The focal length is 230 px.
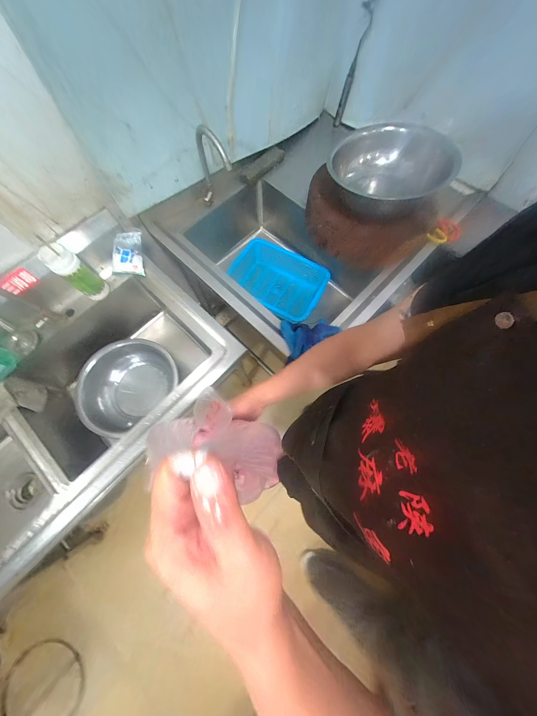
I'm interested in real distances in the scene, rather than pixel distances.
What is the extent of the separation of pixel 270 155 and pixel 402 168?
0.511m

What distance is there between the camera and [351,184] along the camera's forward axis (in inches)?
31.56

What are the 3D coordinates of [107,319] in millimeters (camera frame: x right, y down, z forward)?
(-656, -156, 928)

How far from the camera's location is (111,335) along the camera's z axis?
96.0 cm

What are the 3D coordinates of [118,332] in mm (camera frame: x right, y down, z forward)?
(-644, -109, 975)

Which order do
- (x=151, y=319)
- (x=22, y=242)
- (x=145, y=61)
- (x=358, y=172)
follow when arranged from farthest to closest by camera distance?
(x=151, y=319), (x=358, y=172), (x=22, y=242), (x=145, y=61)

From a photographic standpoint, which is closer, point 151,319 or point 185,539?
point 185,539

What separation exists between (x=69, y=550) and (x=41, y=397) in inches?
37.86

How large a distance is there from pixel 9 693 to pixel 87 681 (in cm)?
30.4

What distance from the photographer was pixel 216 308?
1260 millimetres

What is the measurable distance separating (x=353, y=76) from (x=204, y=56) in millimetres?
422

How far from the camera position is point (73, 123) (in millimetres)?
530

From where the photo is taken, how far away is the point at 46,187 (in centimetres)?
56.6

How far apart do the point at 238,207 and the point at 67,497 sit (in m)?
1.282

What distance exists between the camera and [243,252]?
1065 millimetres

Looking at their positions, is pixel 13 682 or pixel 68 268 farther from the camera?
pixel 13 682

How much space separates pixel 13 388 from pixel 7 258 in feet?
1.183

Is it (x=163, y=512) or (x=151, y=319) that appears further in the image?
(x=151, y=319)

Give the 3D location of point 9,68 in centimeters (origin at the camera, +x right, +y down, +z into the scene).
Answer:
(-48.8, -54.5, 42.8)

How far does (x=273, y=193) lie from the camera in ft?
3.096

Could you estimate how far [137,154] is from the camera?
2.139 feet

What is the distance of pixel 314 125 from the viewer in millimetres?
894

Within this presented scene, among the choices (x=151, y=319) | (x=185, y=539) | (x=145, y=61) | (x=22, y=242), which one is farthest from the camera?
(x=151, y=319)
